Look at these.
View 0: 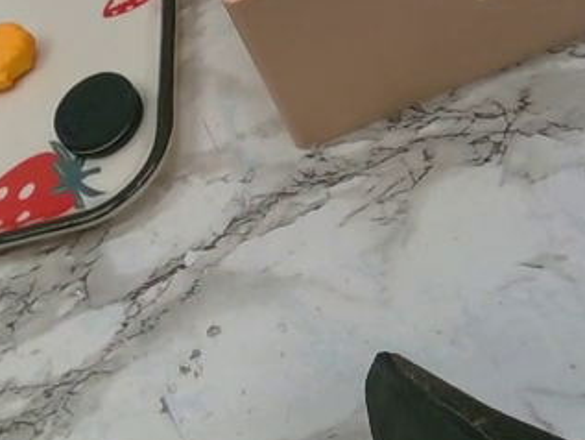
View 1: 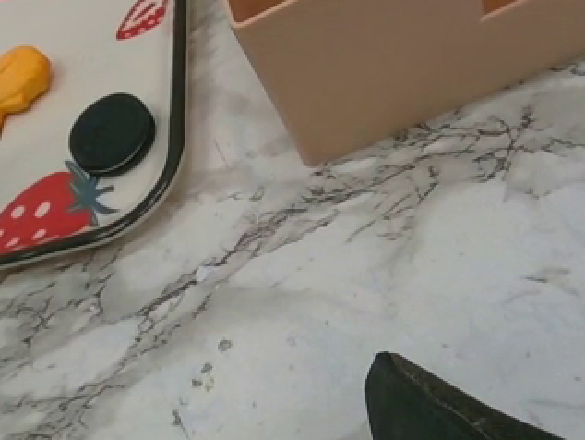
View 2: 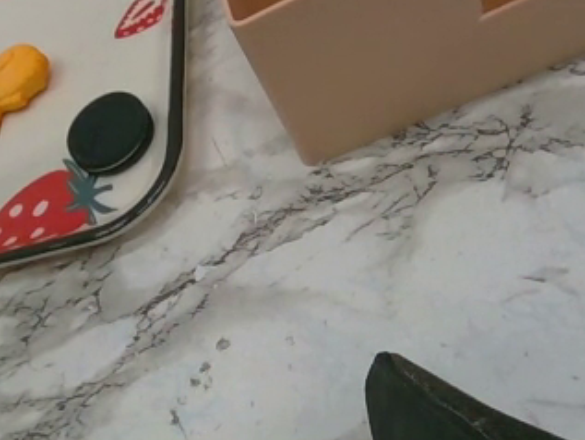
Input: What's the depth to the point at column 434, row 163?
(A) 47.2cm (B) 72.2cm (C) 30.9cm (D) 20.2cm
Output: C
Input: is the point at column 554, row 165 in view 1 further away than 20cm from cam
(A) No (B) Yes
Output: B
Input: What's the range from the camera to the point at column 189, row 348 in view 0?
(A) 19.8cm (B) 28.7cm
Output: B
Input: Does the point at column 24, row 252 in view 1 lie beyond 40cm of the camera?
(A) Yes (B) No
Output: B
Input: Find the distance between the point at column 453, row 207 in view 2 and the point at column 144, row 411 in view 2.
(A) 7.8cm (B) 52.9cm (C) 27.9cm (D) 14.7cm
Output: D
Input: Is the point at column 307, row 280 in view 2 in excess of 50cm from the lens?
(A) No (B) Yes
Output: A
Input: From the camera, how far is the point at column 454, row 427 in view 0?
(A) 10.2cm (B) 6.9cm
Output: A
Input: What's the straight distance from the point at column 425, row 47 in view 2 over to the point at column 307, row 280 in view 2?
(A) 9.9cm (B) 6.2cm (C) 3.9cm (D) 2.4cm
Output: A
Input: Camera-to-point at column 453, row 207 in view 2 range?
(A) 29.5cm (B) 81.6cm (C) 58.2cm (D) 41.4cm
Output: A
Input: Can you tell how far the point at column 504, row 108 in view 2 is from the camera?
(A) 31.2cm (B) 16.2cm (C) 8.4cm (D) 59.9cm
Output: A
